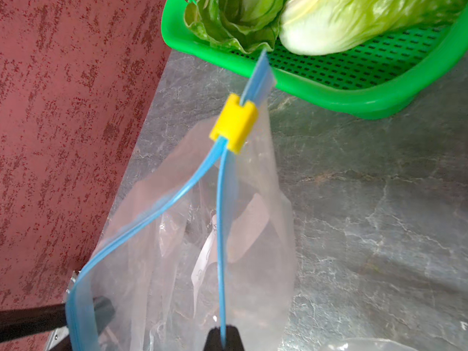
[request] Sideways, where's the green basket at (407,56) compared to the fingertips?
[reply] right 18.9 cm
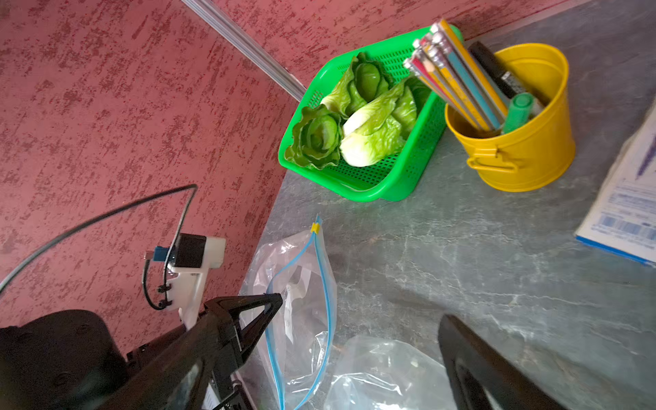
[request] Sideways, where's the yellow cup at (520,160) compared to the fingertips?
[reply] right 18.9 cm
